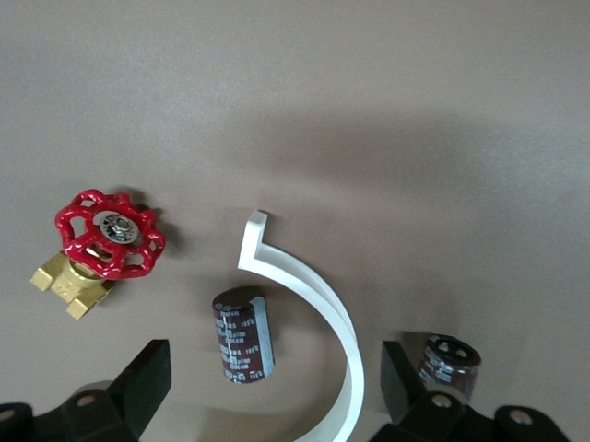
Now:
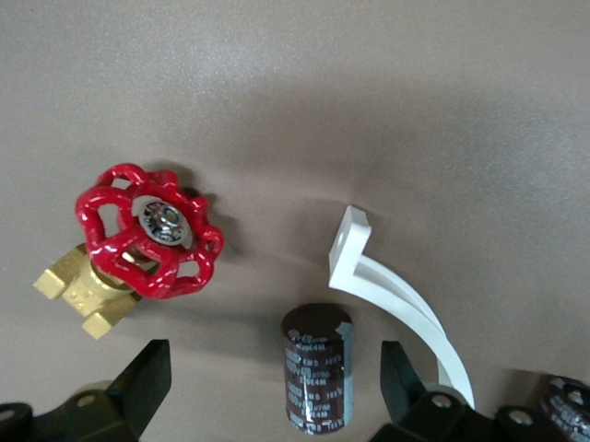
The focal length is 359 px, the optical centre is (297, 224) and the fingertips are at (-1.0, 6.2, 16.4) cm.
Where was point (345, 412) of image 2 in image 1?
[264, 365]
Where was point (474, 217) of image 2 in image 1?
[353, 214]
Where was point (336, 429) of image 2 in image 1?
[257, 379]
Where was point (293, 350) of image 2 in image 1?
[219, 318]
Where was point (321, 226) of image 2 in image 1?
[238, 227]
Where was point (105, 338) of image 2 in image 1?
[83, 318]
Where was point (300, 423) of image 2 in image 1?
[231, 375]
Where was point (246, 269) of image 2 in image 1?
[188, 263]
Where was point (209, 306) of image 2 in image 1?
[161, 291]
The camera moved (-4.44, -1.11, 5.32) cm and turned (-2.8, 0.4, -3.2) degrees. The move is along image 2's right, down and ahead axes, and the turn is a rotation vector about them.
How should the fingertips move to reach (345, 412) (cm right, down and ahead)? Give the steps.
Same point in image 1: (264, 365)
Lens distortion: small
Corrected for the turn = (264, 365) rotated by (2.8, -0.4, 3.2) degrees = (255, 343)
Parallax in x = 255 - 345 = -90 px
Pixels from centre = 255 - 297 = -42 px
Depth = (focal length · move right - pixels from centre · move ahead) / parallax = (359 · (-4.44) - (-42) · 5.32) / (-90) = (-1593.96 - (-223.44)) / (-90) = -1370.52 / (-90) = 15.2 cm
Right of the camera = (x - centre x) · depth / focal length = (345 - 297) · 15.2 / 359 = 2.0 cm
Down from the camera = (y - centre y) · depth / focal length = (412 - 224) · 15.2 / 359 = 8.0 cm
Offset = (right, down, depth) - fingertips = (2.0, 8.0, 15.2) - (-1.0, 6.2, 16.4) = (3.0, 1.8, -1.2) cm
If I closed now, would that point be between the fingertips? maybe
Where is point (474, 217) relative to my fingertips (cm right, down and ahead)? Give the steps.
Same point in image 1: (353, 214)
Lens distortion: small
Corrected for the turn = (353, 214) rotated by (2.8, -0.4, 3.2) degrees = (352, 200)
Parallax in x = 352 - 474 = -122 px
Pixels from centre = 352 - 297 = 55 px
Depth = (focal length · move right - pixels from centre · move ahead) / parallax = (359 · (-4.44) - 55 · 5.32) / (-122) = (-1593.96 - 292.6) / (-122) = -1886.56 / (-122) = 15.5 cm
Right of the camera = (x - centre x) · depth / focal length = (474 - 297) · 15.5 / 359 = 7.6 cm
Down from the camera = (y - centre y) · depth / focal length = (217 - 224) · 15.5 / 359 = -0.3 cm
Offset = (right, down, depth) - fingertips = (7.6, -0.3, 15.5) - (-1.0, 6.2, 16.4) = (8.6, -6.5, -0.9) cm
If I closed now, would that point be between the fingertips? no
